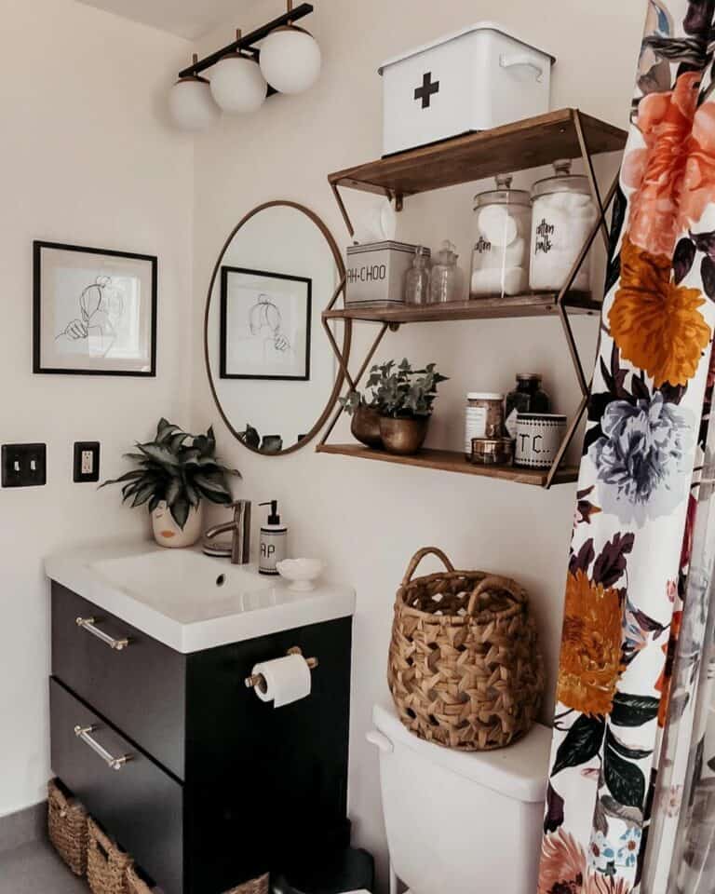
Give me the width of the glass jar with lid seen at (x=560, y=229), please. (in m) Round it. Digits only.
0.1
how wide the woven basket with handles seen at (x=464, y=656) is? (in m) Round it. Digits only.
0.3
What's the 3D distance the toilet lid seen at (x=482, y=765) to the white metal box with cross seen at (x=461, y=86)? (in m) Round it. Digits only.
1.2
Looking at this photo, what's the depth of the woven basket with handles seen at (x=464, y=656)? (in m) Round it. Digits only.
2.1
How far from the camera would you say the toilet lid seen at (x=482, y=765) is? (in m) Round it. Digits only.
2.1
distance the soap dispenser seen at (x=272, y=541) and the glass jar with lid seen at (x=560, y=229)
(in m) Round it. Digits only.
1.1
